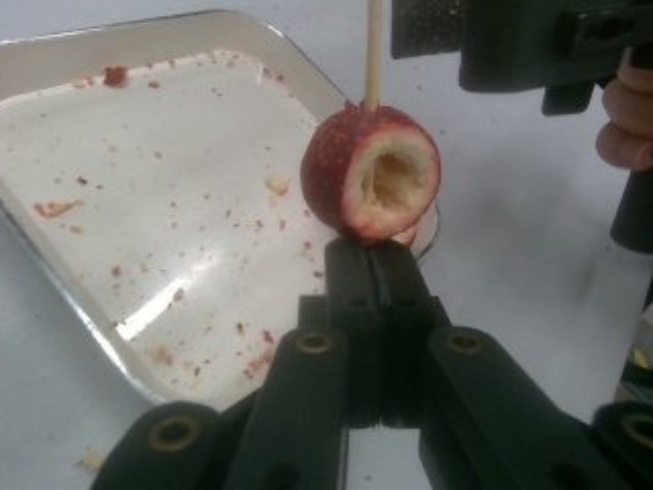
(1) Which is closer to where the photo was taken from, the point at column 427, row 217 or the point at column 127, row 313?
Solution: The point at column 127, row 313.
(2) camera to the point at column 529, row 227 distance pls
Solution: 10.2 inches.
(3) Is the point at column 272, row 341 located more distant from the camera compared to the point at column 111, row 54? True or false?
Solution: False.
(4) Which of the point at column 66, row 180 and the point at column 396, row 311 is at the front, depth-wise?
Solution: The point at column 396, row 311.
(5) How far is the point at column 427, row 217 from the point at column 529, row 227?
Solution: 3.6 inches.
